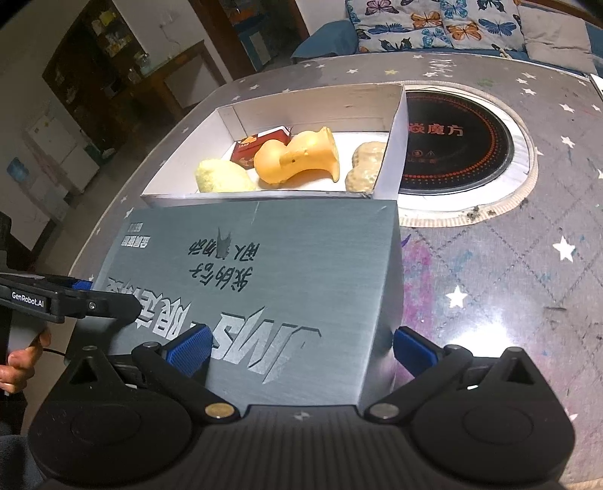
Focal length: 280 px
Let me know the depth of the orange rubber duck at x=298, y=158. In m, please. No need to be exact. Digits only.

0.26

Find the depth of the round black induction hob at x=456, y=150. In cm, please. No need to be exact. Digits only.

25

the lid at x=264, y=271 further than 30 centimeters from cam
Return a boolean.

false

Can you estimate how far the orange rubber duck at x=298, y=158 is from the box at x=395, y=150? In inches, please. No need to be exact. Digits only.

4

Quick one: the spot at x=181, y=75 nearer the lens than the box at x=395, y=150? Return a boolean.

false

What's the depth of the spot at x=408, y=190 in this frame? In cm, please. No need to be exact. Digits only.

24

